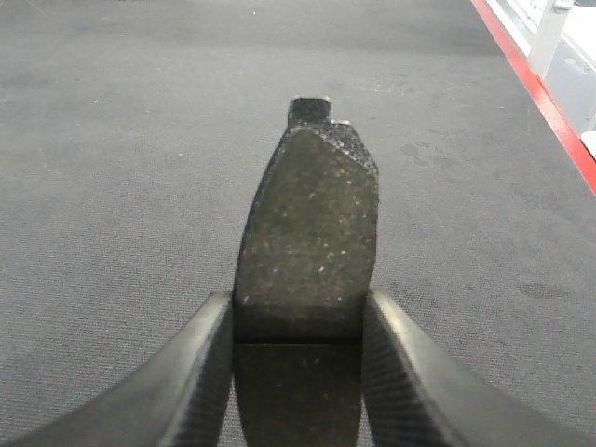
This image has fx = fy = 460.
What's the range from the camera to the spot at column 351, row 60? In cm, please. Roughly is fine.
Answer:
75 cm
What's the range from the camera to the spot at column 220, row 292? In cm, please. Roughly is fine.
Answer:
12 cm
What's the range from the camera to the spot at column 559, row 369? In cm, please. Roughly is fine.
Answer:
34 cm
